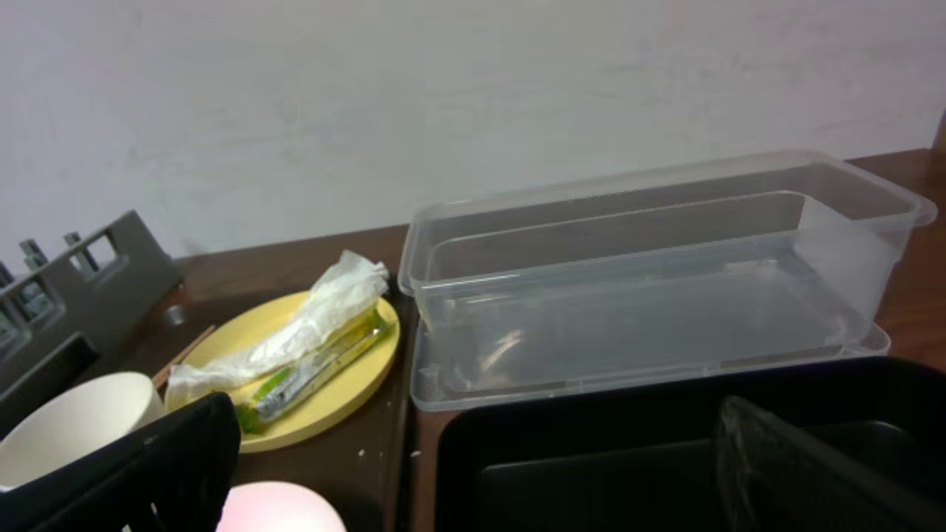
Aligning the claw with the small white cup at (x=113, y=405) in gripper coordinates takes 21 cm left and 12 cm down.
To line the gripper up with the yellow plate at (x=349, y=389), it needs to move 9 cm left.
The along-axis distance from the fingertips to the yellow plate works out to 22 cm.
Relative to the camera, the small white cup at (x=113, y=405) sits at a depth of 28 cm.
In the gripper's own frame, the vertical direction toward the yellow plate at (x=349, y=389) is down.
